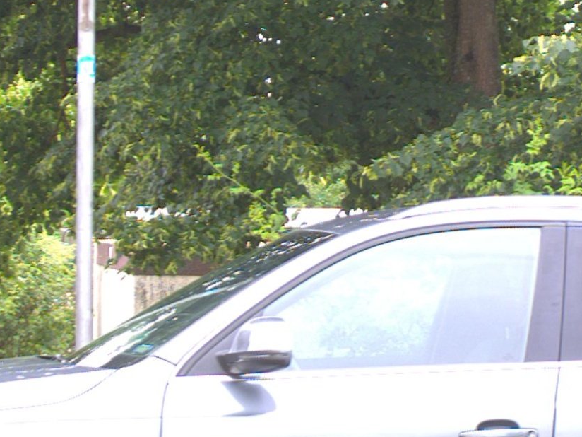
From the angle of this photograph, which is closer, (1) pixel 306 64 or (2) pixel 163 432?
(2) pixel 163 432

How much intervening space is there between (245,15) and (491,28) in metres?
1.39

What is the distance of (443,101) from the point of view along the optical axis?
1277cm

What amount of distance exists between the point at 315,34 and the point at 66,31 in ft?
7.15

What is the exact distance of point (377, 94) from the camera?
13116 mm

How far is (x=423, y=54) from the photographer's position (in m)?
13.5

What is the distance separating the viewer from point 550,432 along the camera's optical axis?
6439 mm

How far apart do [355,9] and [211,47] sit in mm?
1937

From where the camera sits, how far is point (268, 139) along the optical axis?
38.8ft

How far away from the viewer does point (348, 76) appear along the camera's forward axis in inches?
487

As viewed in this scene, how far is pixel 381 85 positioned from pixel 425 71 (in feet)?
0.84

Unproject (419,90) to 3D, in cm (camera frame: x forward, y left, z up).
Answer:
(1480, -78, 77)

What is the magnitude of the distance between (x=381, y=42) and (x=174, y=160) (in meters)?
1.20

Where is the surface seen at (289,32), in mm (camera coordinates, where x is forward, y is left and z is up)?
(12215, 5, 934)

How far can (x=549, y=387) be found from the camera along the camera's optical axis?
21.5 feet

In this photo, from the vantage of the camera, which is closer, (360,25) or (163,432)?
(163,432)

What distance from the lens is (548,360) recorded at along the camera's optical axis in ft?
21.4

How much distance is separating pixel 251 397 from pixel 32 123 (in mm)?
8772

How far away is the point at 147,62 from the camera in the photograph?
1452 cm

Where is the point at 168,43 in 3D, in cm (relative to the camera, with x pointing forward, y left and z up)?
(1252, 63, 90)
